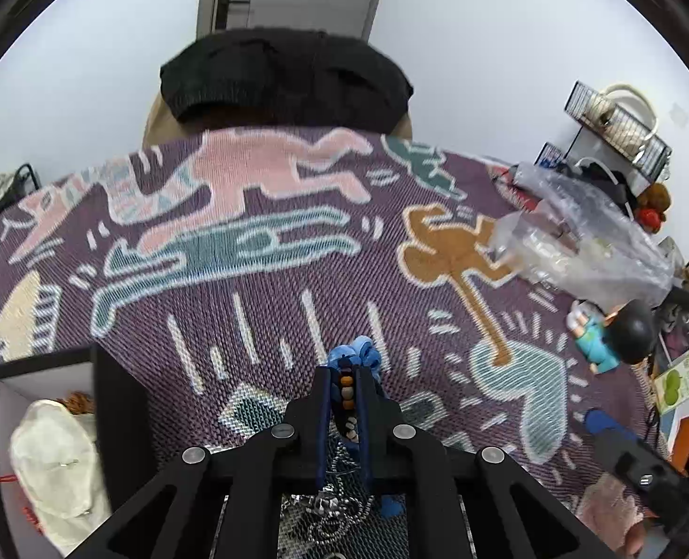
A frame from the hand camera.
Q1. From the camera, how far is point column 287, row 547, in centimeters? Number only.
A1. 9.7

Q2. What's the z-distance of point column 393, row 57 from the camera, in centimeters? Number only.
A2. 104.2

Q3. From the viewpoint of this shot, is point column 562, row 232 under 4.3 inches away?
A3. No

